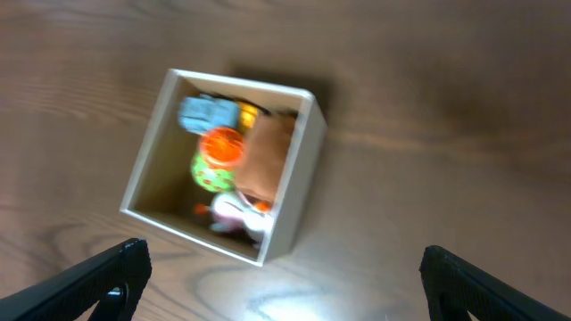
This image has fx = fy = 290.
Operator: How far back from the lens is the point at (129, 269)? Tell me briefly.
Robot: 86 millimeters.
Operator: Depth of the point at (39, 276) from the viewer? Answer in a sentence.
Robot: It's 487 millimeters away.
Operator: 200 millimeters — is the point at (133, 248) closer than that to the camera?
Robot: Yes
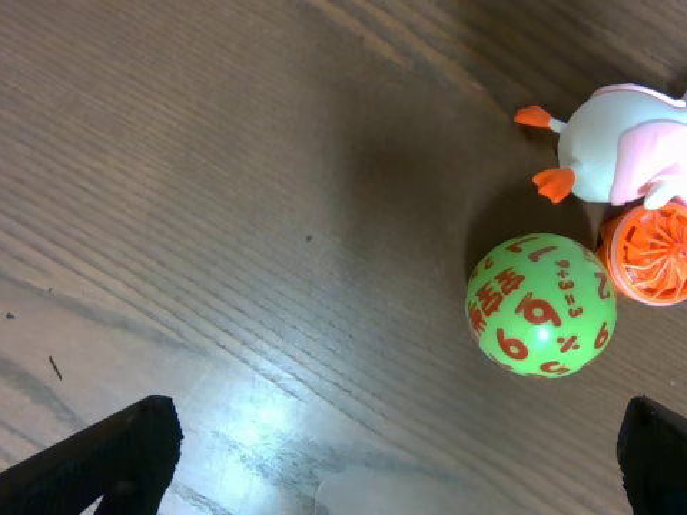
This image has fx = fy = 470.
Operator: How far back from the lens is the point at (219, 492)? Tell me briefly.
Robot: 253 millimeters.
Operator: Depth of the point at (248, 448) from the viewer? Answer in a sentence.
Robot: It's 252 millimeters away.
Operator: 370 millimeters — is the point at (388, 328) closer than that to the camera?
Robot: Yes
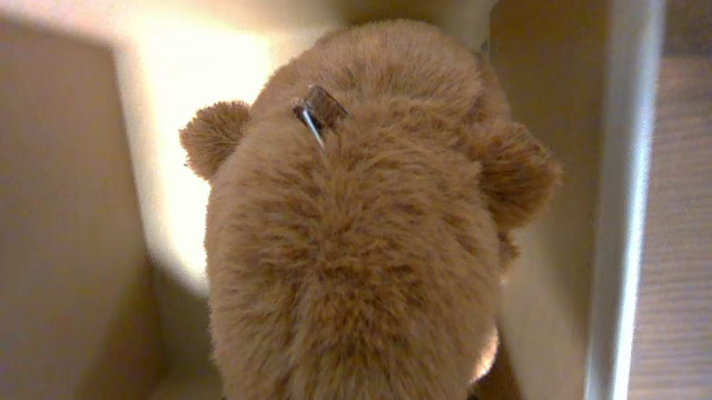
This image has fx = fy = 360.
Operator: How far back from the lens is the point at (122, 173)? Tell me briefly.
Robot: 179 millimeters.
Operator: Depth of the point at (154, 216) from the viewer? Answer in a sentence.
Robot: It's 193 millimeters away.
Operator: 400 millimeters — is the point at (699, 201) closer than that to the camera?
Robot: Yes
